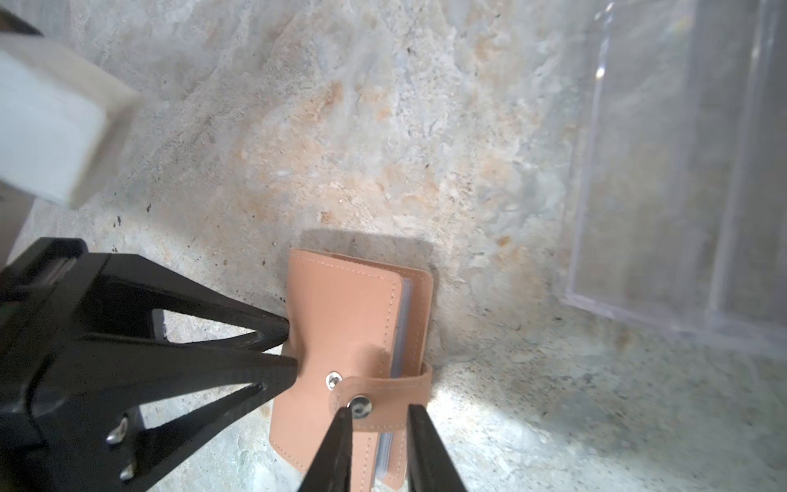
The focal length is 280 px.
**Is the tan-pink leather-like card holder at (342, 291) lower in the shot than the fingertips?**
No.

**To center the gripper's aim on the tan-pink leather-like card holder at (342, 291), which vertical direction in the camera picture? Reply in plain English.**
Shift up, then it points at the tan-pink leather-like card holder at (342, 291).

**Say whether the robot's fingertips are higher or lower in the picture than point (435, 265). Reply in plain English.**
In the picture, the robot's fingertips appear lower than point (435, 265).

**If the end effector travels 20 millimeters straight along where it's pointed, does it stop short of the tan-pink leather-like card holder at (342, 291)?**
yes

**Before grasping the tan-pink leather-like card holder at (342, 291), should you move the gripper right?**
no

